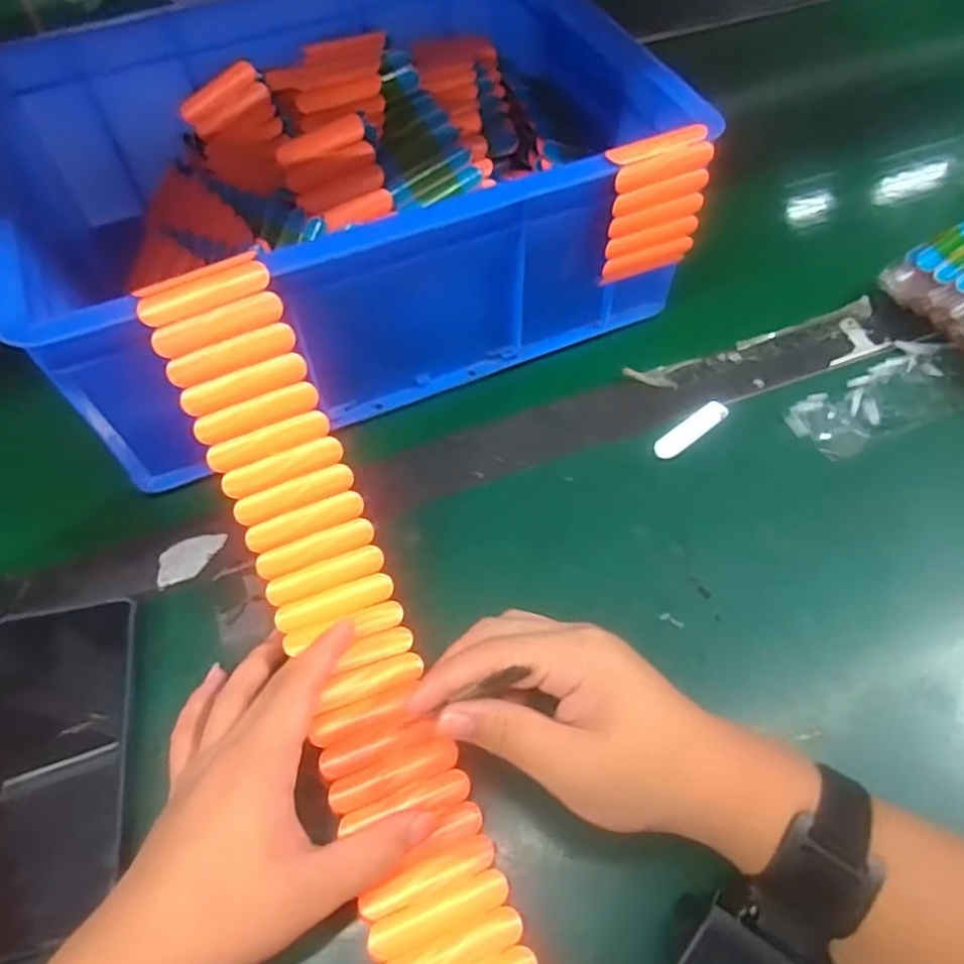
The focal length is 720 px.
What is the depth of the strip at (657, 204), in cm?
44.2
